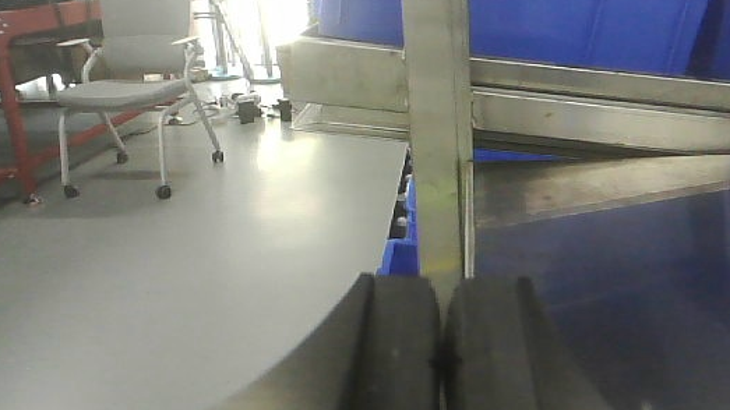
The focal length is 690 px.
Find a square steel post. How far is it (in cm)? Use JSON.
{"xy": [438, 67], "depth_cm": 67.2}
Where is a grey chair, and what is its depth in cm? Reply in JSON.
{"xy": [131, 53], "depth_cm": 297.9}
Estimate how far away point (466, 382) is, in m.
0.085
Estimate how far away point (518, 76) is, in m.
0.725
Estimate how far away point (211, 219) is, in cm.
247.6
